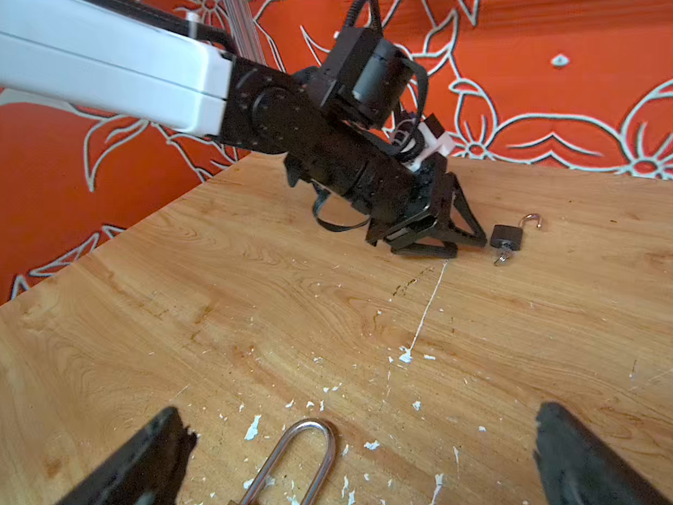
Operator question: how far should I jog the arm left/right and up/down to center on the closed brass padlock seen at (269,492)? Reply in plain English.
64 mm left and 199 mm down to line up with the closed brass padlock seen at (269,492).

Distance from the jaw tips to the closed brass padlock seen at (269,492) along the approach axis? Tell me briefly.
90 mm along the approach axis.

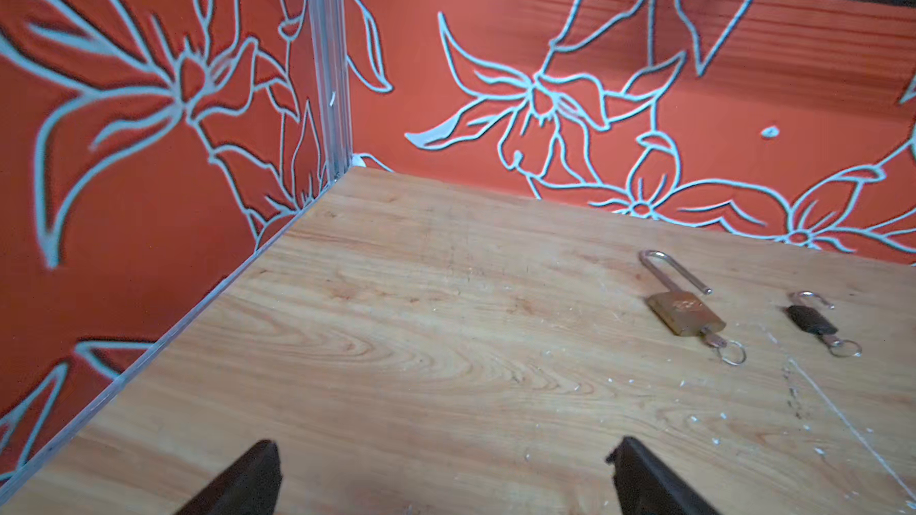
Distance from the jaw tips to the key seen at (714,341) along the approach axis? Tell me briefly.
199 mm along the approach axis.

